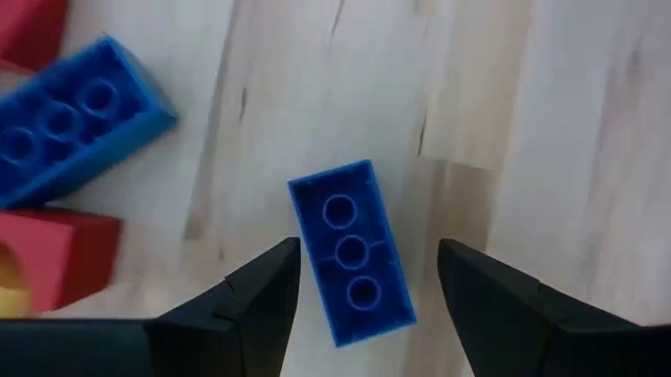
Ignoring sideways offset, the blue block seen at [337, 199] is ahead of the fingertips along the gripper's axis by 0.025 meters.
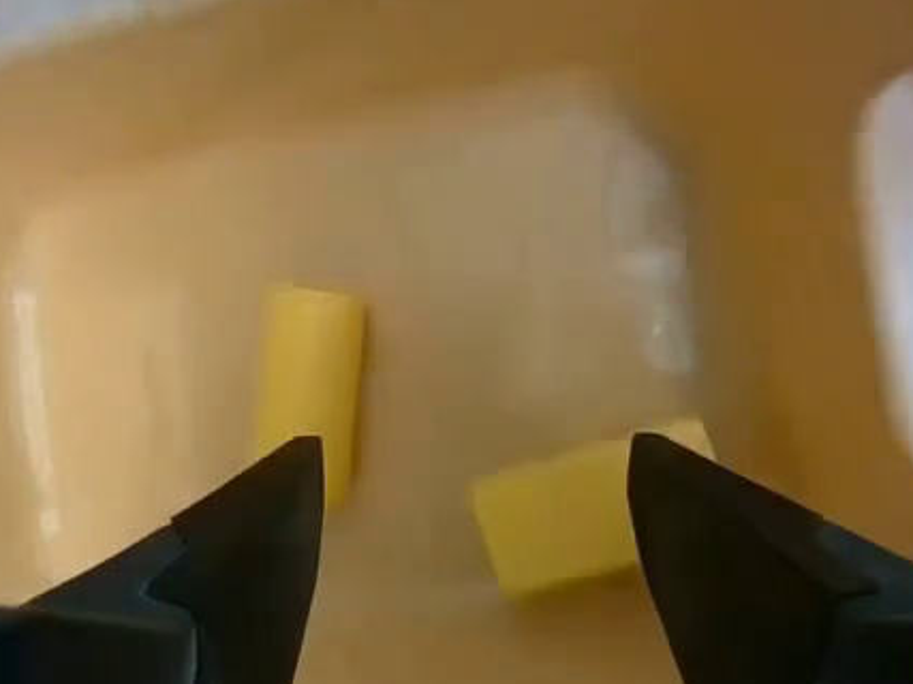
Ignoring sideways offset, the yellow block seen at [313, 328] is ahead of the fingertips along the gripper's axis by 0.098 meters.
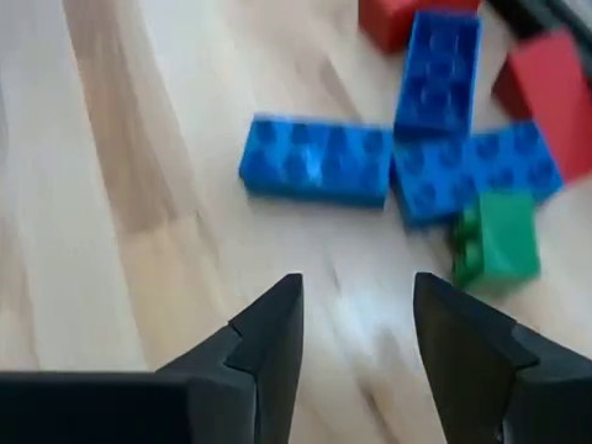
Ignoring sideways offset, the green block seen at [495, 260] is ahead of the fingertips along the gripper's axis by 0.028 meters.
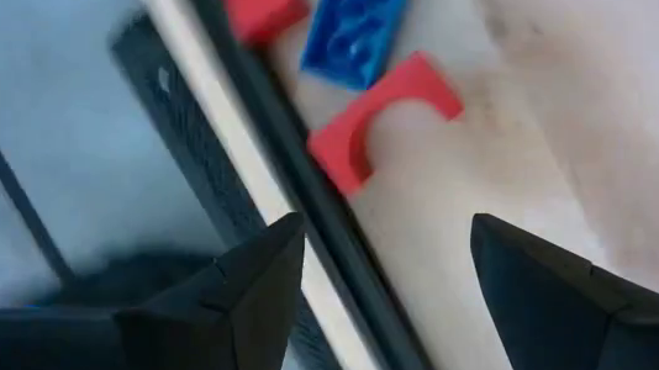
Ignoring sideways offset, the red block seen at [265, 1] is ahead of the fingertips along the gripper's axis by 0.092 meters.
